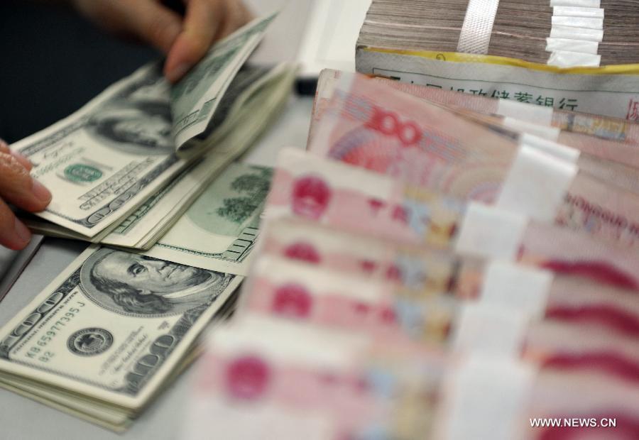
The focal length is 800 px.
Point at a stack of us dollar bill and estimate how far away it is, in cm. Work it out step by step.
Pixel: (152, 143)
Edges: (28, 224), (288, 64)
Span in the image = √((288 − 28)² + (224 − 64)²) = 305 px
Real span ≈ 13.5 cm
Depth = focal length × real span / span in the image = 800 × 13.5 / 305 = 35.4 cm
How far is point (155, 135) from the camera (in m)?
0.365
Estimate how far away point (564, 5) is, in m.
0.308
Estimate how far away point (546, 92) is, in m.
0.285
